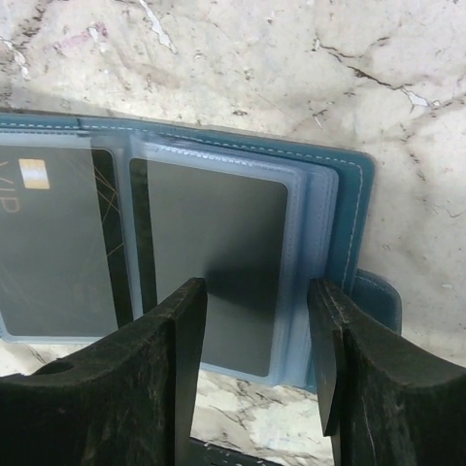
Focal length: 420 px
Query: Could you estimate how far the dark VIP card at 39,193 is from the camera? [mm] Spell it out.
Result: One hundred forty-eight millimetres.
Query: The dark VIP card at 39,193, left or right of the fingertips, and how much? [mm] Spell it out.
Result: Seventy-seven millimetres left.
